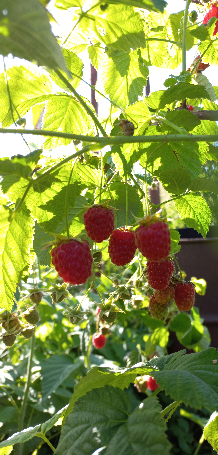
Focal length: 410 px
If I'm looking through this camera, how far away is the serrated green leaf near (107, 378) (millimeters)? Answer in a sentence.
The range from the camera to the serrated green leaf near (107, 378) is 224 mm.
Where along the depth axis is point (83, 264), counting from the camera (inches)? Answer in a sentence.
Relative to the camera, point (83, 264) sits at a depth of 7.8 in.
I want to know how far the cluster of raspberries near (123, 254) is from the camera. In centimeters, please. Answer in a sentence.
The cluster of raspberries near (123, 254) sits 22.1 cm from the camera.
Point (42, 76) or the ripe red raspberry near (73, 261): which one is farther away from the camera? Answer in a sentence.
Comparing point (42, 76) with the ripe red raspberry near (73, 261), the object at greater depth is point (42, 76).
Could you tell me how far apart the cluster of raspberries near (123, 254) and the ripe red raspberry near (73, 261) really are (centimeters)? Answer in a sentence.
The segment joining the cluster of raspberries near (123, 254) and the ripe red raspberry near (73, 261) has a length of 3.4 cm.
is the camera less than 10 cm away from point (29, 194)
no
